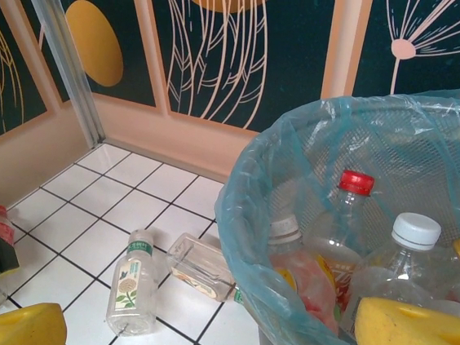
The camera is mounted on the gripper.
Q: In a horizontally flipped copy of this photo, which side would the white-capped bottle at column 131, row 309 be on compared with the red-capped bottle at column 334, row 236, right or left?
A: right
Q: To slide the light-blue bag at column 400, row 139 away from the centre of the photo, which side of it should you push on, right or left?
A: left
